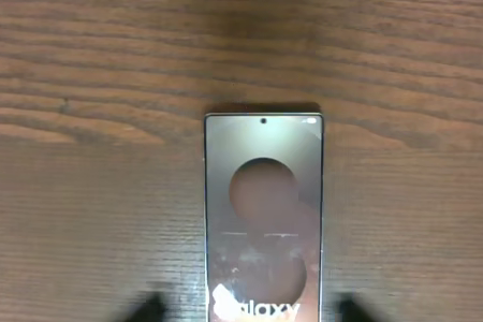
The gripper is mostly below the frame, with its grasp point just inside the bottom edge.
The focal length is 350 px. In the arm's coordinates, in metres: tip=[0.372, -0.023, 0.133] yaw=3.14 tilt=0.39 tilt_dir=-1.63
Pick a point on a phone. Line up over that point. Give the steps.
Phone: pixel (263, 200)
Spot straight below the gripper: (244, 226)
Error right in the image: about 0.012 m
Error up in the image: about 0.018 m
Image right, in the arm's axes = (cos(yaw), sin(yaw)) = (cos(3.14), sin(3.14)) = (-1.000, 0.002)
Image up, in the arm's axes = (-sin(yaw), cos(yaw)) = (-0.002, -1.000)
Move = error right * image right + error up * image up = 0.012 * (-1.000, 0.002) + 0.018 * (-0.002, -1.000) = (-0.012, -0.018) m
New position = tip + move = (0.372, -0.023) + (-0.012, -0.018) = (0.360, -0.041) m
Distance to move = sqrt((-0.012)^2 + (-0.018)^2) = 0.022 m
Lined up before the move (within 0.02 m)? 0.022 >= 0.02, so no
